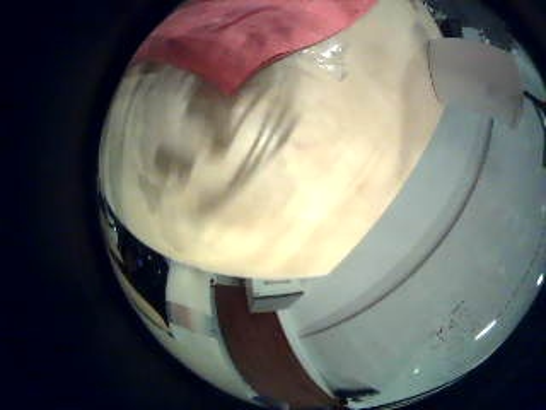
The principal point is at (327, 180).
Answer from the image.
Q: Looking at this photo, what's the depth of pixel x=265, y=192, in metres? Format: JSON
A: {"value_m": 0.135}
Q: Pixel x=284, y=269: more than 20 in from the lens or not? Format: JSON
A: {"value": false}
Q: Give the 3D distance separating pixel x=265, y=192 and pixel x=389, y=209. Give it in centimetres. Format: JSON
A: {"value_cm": 73.0}
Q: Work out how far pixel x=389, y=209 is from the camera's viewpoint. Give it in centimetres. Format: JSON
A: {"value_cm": 69.9}
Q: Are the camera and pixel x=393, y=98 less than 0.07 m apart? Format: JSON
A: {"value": false}
